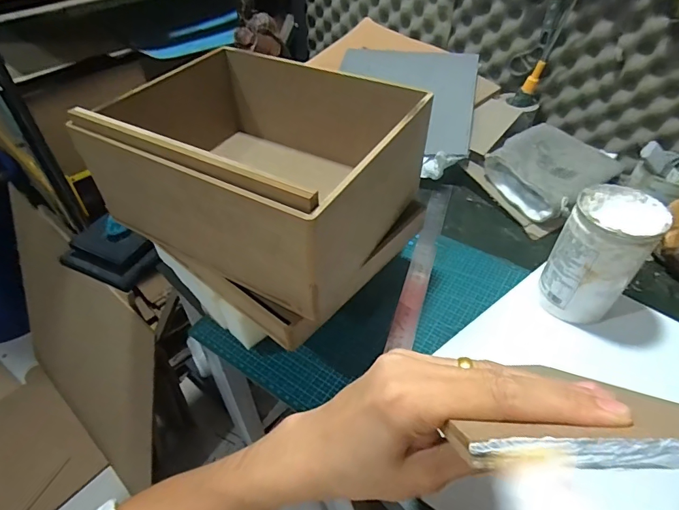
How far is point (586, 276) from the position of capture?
42.0cm

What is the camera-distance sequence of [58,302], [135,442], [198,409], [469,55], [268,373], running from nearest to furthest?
[268,373] → [469,55] → [135,442] → [58,302] → [198,409]

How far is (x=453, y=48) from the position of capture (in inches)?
29.42

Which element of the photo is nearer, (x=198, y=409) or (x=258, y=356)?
(x=258, y=356)

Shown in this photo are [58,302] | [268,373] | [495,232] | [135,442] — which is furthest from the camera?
[58,302]

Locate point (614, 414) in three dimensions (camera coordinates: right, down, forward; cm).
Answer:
(10.7, 6.3, 17.0)

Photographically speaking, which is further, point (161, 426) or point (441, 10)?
point (161, 426)

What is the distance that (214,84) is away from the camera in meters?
0.477

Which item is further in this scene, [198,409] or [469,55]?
[198,409]

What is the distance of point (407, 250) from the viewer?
1.788ft

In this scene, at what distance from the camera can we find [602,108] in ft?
2.107

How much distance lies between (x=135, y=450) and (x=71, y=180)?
1.864ft

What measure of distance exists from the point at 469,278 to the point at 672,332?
0.670ft

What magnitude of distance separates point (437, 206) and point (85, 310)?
0.882 meters

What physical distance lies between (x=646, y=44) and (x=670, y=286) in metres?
0.320

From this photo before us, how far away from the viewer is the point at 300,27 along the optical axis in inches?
36.50

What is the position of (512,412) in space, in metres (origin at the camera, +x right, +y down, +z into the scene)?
(0.069, 0.064, 0.173)

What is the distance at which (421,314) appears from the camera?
47.5 cm

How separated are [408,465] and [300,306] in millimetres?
154

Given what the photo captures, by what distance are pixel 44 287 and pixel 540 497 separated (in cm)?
122.2

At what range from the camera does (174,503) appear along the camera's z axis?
0.277m

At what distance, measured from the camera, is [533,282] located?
0.503 meters

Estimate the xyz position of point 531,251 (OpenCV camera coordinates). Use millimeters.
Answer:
(240, -4, 540)
